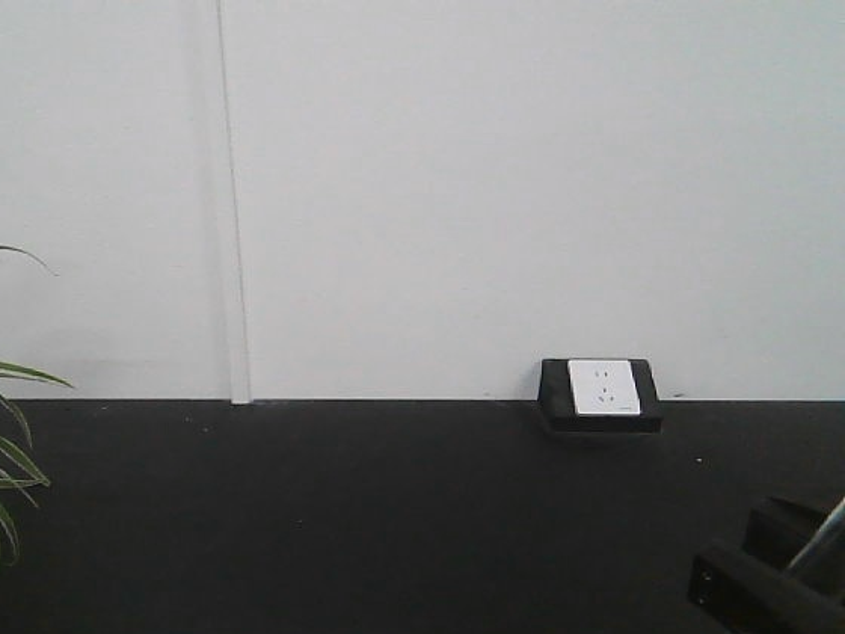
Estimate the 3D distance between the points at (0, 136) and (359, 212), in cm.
45.8
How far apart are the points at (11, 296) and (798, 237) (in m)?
1.05
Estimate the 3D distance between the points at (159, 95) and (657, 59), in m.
0.60
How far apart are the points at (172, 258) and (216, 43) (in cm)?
27.5
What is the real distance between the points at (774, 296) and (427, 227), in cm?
48.1
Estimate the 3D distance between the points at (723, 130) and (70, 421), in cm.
94.6
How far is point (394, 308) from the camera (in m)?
1.03
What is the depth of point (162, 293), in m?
1.02
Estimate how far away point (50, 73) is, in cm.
90.3
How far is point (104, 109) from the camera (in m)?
0.92
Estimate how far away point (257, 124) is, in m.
0.92
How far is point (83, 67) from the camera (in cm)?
90.1
